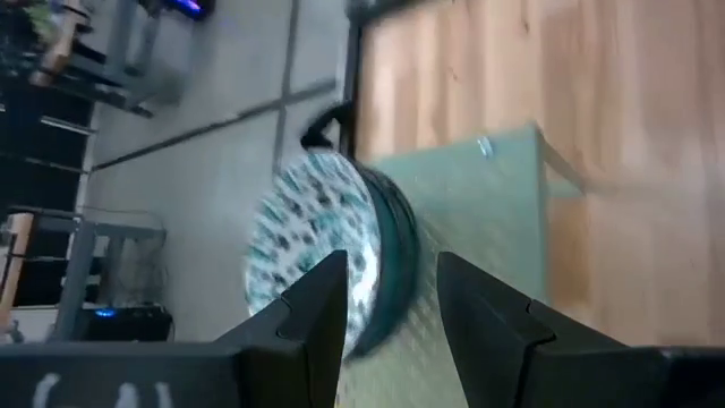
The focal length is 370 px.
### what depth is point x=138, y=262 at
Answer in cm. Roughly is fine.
269 cm

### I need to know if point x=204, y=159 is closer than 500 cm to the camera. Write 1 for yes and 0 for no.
1

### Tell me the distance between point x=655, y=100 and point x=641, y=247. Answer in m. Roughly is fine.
0.13 m

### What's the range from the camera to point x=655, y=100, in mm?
307 mm

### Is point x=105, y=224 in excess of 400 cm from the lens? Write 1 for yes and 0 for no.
0

